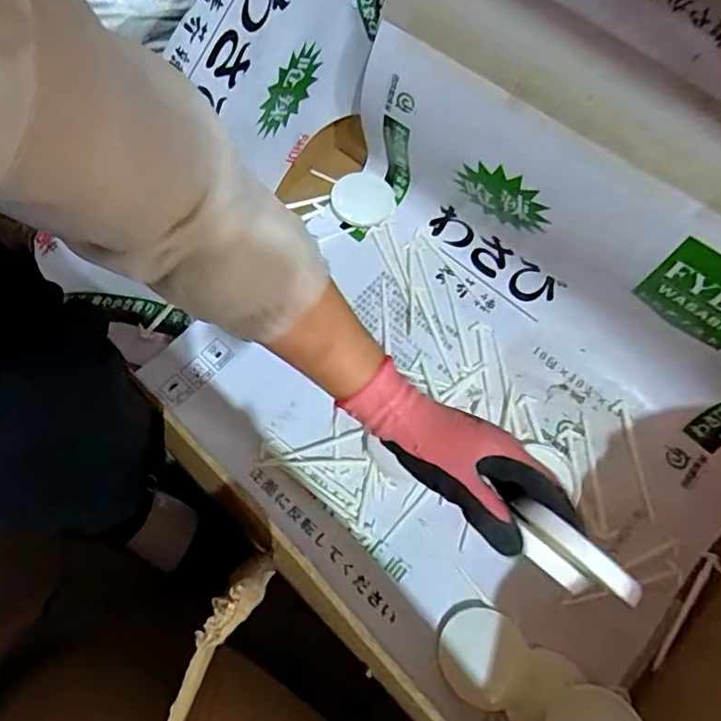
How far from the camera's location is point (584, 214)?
590mm

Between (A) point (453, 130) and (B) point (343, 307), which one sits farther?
(A) point (453, 130)

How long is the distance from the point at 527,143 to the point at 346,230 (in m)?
0.267

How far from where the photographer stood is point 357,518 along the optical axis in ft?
2.121

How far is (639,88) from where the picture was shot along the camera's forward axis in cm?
50.4

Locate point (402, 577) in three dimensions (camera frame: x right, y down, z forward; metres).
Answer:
(0.039, 0.221, 0.636)

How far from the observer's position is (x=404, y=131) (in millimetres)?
638

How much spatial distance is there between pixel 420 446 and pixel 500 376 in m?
0.342

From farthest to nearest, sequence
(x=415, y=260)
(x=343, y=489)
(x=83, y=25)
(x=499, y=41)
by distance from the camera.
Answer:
(x=415, y=260) > (x=343, y=489) > (x=499, y=41) > (x=83, y=25)

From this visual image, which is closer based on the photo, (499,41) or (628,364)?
(499,41)

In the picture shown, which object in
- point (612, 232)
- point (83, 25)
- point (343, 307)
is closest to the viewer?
point (83, 25)

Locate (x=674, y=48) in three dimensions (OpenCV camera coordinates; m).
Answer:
(0.250, -0.253, 0.479)

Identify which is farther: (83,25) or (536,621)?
(536,621)

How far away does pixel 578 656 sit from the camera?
2.021 feet

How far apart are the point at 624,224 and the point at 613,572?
1.060 ft

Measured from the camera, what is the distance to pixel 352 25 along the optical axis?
1.894ft

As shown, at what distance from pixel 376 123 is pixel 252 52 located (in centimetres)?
19.0

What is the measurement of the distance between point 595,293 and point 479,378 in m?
0.160

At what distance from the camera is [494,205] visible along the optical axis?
2.116ft

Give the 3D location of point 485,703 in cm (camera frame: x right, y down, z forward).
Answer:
(11.1, 31.6, 59.8)

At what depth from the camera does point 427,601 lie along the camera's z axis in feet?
2.067

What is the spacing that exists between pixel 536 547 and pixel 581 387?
14.51 inches

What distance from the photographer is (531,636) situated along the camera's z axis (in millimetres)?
623
